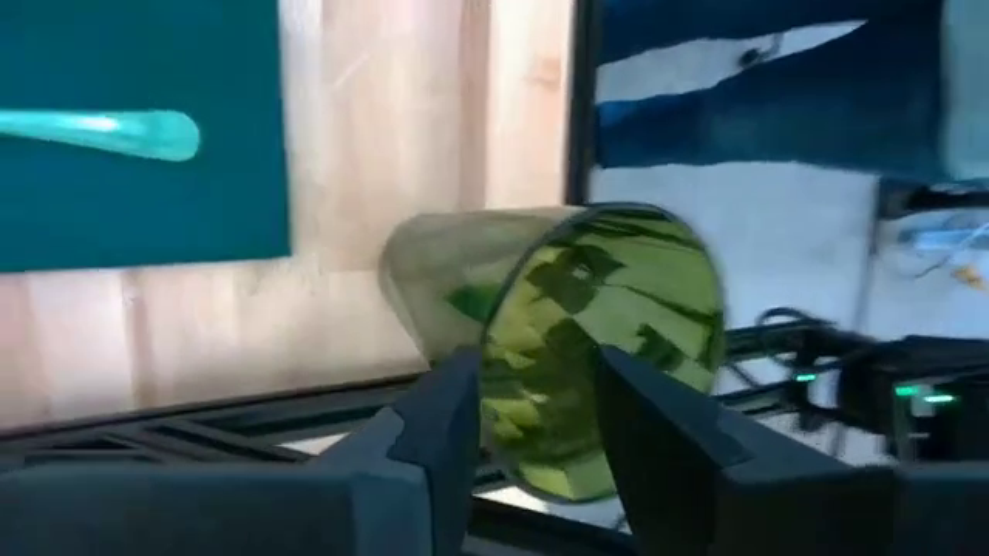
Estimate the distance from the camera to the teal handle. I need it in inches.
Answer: 8.1
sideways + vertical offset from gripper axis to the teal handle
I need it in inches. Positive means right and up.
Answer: -6.1, 1.7
